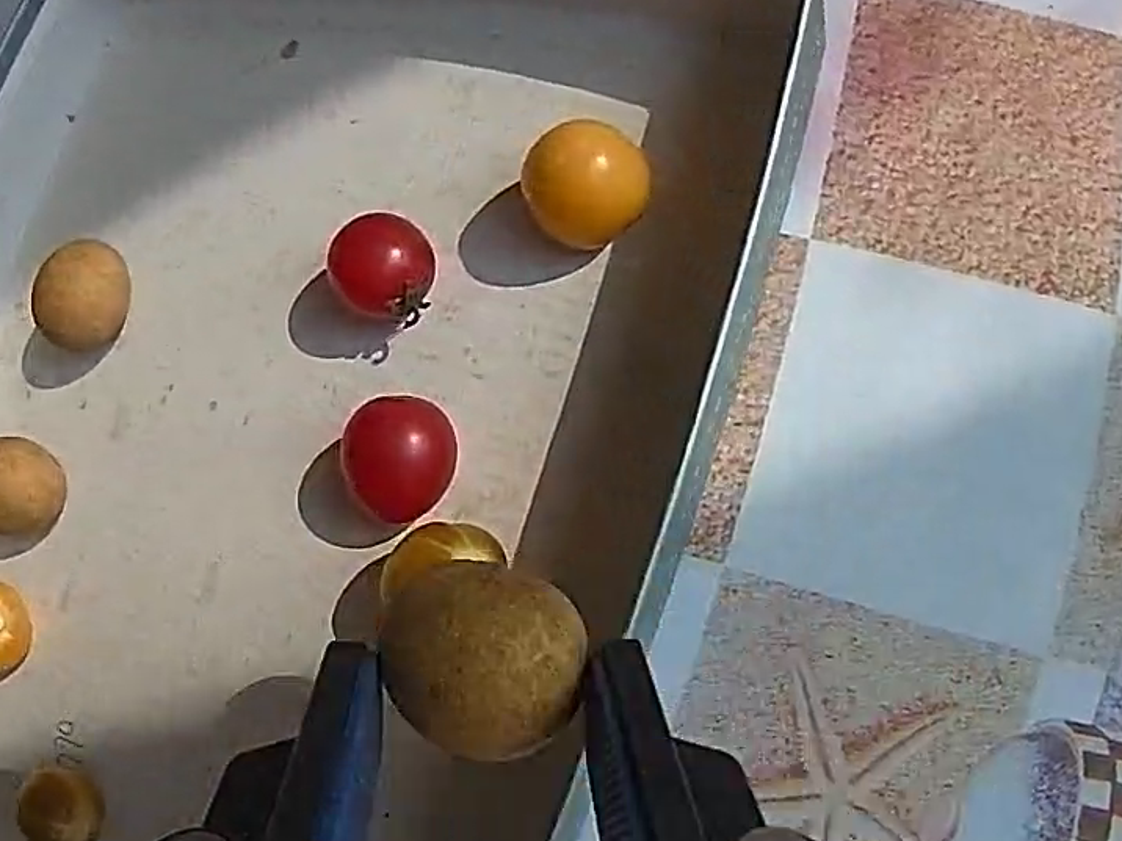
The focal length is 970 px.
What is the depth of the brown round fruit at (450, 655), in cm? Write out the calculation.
Physical span ≈ 2.5 cm
Edge pixels: (380, 640), (578, 683)
Apparent span = √((578 − 380)² + (683 − 640)²) = 203 px
Distance = focal length × physical span / apparent span = 970 × 2.5 / 203 = 11.9 cm
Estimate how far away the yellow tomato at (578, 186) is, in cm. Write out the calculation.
Physical span ≈ 2.4 cm
Edge pixels: (539, 227), (627, 138)
Apparent span = √((627 − 539)² + (227 − 138)²) = 125 px
Distance = focal length × physical span / apparent span = 970 × 2.4 / 125 = 18.6 cm
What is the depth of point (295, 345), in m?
0.213
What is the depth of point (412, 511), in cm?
18.2
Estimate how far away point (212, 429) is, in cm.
21.6
